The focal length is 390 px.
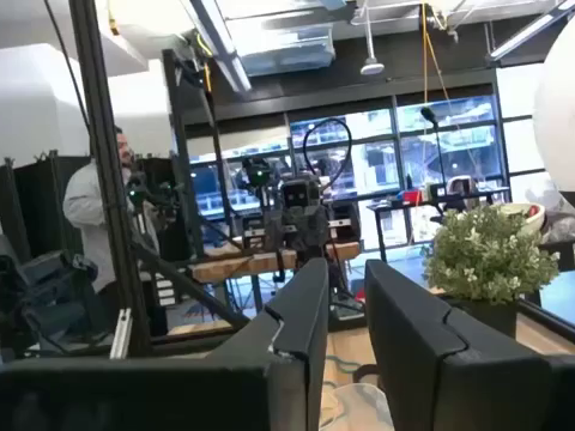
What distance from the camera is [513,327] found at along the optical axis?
57.3cm

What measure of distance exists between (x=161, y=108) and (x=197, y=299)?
3363 mm

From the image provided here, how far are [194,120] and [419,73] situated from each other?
8.385 ft

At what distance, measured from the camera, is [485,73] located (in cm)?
427.1

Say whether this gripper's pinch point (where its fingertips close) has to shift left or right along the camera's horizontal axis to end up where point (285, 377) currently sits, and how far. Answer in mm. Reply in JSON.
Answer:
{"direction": "left", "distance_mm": 19}

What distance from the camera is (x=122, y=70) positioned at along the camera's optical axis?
12.112ft

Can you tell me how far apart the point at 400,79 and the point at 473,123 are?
0.972 meters

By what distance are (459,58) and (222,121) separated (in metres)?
2.803

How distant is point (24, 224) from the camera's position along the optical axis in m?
3.111

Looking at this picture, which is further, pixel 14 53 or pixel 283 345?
pixel 14 53

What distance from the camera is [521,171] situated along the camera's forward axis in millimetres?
4243

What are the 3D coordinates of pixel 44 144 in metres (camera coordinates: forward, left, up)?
(3.397, 2.021, 0.597)

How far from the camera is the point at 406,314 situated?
74 mm

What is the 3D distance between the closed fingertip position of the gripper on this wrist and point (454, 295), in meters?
0.569

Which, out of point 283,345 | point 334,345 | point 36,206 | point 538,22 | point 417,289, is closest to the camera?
point 283,345

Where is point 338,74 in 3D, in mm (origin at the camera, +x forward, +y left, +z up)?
(4394, -584, 1600)

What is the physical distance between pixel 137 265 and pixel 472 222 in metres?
0.611

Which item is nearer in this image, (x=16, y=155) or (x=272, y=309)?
(x=272, y=309)

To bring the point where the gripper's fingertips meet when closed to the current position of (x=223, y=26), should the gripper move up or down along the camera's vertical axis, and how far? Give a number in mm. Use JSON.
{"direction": "up", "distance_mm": 1535}

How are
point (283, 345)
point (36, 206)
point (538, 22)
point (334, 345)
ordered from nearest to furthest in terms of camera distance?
point (283, 345) < point (334, 345) < point (36, 206) < point (538, 22)

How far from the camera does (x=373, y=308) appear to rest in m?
0.097

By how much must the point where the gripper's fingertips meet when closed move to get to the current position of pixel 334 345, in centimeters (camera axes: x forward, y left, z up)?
(58.7, -6.7, -21.5)

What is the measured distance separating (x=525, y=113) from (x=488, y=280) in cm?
462.6

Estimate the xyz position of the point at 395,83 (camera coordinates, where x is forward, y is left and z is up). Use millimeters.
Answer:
(4347, -1237, 1507)

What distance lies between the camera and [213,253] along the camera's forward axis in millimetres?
1957

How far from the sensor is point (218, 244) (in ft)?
6.558
